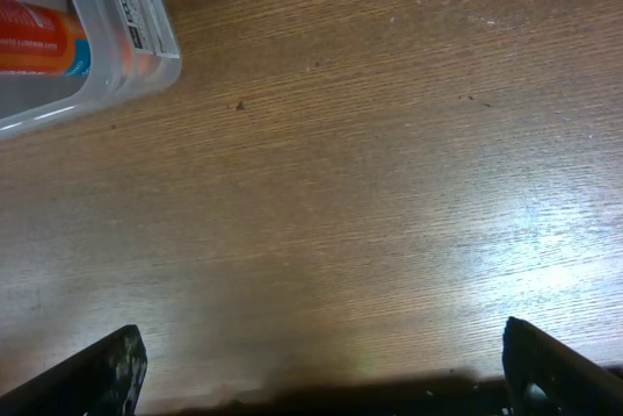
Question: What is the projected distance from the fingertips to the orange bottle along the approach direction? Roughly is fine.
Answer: Around 3 inches to go.

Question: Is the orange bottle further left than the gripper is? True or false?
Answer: True.

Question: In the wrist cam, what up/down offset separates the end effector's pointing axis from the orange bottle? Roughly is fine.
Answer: The orange bottle is 3 inches up.

